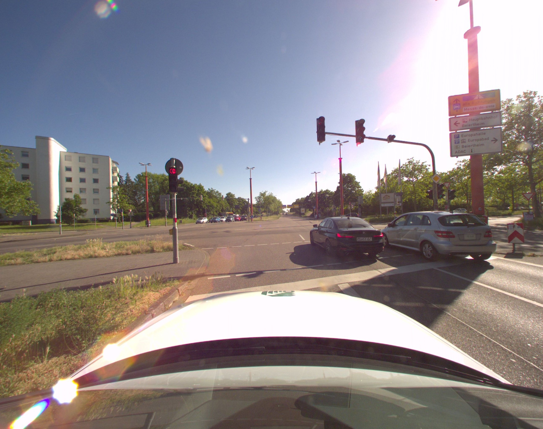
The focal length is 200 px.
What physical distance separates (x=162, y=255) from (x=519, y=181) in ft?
120

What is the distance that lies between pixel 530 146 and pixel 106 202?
244 ft

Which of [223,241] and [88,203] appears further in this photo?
[88,203]

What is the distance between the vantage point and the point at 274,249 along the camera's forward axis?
9181 mm

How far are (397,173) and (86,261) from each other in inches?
1729

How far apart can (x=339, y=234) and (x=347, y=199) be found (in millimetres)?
59528

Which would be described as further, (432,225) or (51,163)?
(51,163)

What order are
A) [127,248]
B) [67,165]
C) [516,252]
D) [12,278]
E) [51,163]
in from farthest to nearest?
1. [67,165]
2. [51,163]
3. [127,248]
4. [516,252]
5. [12,278]

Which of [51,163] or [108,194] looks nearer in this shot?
[51,163]

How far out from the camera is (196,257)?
25.5ft

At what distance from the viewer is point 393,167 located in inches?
1517

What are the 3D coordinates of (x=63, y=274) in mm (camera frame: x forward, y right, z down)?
(5849, -6103, 1750)

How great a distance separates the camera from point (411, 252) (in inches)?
308

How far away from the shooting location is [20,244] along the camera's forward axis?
51.2 feet

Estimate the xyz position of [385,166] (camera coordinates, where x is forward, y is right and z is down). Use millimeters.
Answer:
(36620, 19933, -8407)

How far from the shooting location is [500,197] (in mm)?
71420

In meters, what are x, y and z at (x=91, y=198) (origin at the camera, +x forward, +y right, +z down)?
(54.92, -49.74, -3.98)

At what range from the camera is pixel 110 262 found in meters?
7.21

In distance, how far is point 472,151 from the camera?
951 cm

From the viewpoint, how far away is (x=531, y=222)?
1707 cm

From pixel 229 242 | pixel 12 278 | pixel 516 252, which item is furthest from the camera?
pixel 229 242

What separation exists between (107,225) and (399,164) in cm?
6075

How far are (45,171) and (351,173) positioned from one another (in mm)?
81965
